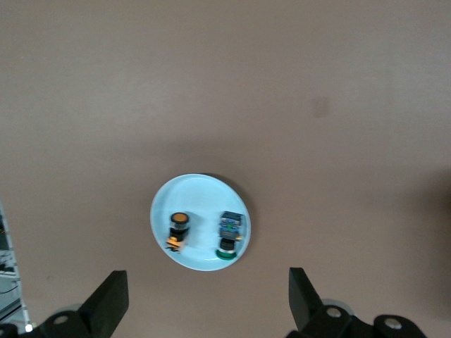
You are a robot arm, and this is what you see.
[INFO] distance, fingertips to the component @ (230,236): 302 mm.
[INFO] lateral correction for the switch @ (179,230): 75 mm to the left.
[INFO] claw tip to the plate @ (204,191) distance: 325 mm.
[INFO] jaw tips to the switch @ (179,230) forward along the gripper's axis: 311 mm.
